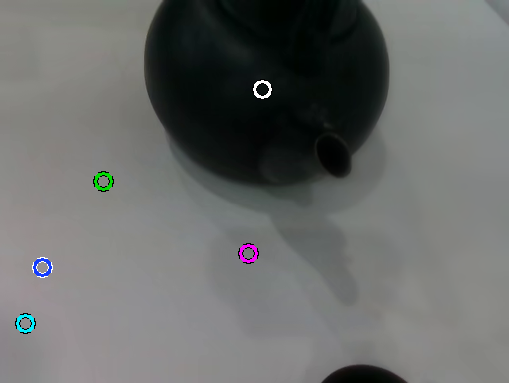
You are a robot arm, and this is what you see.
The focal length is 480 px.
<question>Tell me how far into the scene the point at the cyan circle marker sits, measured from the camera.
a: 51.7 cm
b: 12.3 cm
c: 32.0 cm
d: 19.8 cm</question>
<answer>d</answer>
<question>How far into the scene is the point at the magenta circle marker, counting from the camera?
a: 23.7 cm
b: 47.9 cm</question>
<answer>a</answer>
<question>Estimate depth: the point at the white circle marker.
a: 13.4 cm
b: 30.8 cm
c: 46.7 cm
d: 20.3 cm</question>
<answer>d</answer>
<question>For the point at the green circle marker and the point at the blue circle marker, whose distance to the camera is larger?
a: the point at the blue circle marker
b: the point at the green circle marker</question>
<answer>b</answer>
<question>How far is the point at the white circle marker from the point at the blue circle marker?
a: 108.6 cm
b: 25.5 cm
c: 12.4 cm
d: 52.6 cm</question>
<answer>c</answer>
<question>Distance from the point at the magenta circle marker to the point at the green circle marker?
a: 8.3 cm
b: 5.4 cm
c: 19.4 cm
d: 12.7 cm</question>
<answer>a</answer>
